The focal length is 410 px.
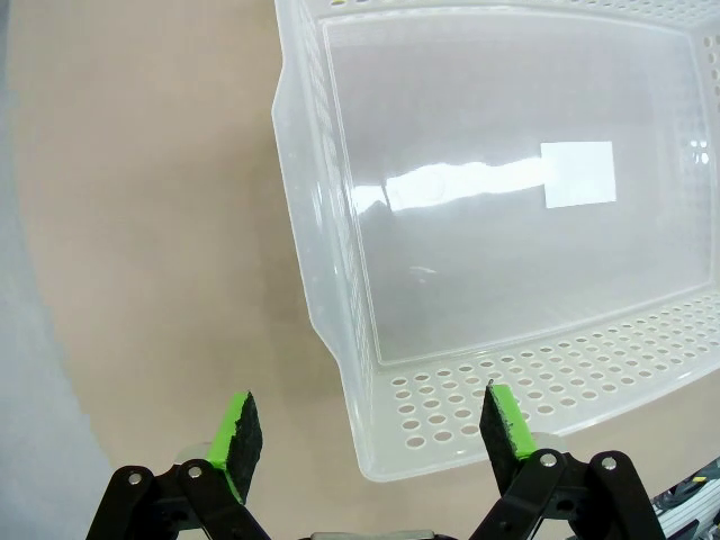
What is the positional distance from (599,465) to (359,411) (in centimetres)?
8.5

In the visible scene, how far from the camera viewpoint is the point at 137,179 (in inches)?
7.40

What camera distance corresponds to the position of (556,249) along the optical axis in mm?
208

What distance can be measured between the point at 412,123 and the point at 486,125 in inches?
1.52

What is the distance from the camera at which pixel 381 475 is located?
0.488ft

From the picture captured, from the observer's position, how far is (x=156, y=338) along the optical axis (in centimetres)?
20.9

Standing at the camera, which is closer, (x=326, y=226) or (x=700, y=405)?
(x=326, y=226)

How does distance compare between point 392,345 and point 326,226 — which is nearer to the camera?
point 326,226

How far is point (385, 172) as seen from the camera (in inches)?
7.64

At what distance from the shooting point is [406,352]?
218 millimetres

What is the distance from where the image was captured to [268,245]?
20.0 cm

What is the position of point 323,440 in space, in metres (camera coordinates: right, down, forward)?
(-0.022, 0.098, 0.230)

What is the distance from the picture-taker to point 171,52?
17.3 cm

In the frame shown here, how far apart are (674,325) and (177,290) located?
0.956 ft

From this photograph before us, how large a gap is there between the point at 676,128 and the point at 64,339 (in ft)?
1.348

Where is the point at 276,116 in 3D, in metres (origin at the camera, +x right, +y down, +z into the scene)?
(-0.026, -0.049, 0.117)

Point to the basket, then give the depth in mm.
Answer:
(530, 368), 195 mm

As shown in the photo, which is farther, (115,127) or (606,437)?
(606,437)
